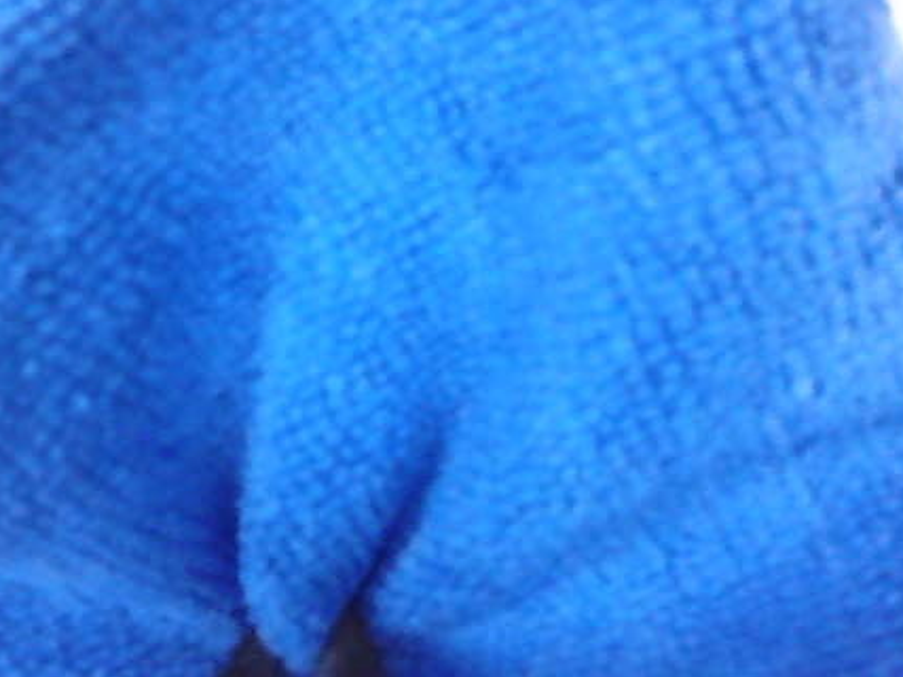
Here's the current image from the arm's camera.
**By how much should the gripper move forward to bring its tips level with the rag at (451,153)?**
11 mm

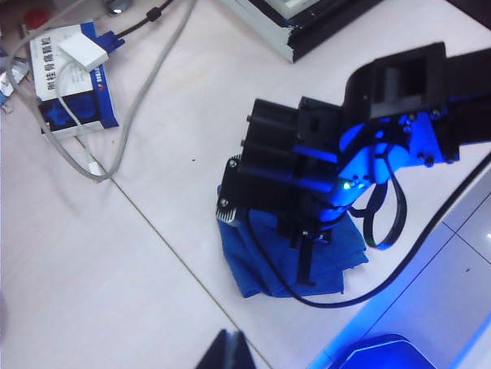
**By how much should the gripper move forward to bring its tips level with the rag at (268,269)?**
268 mm

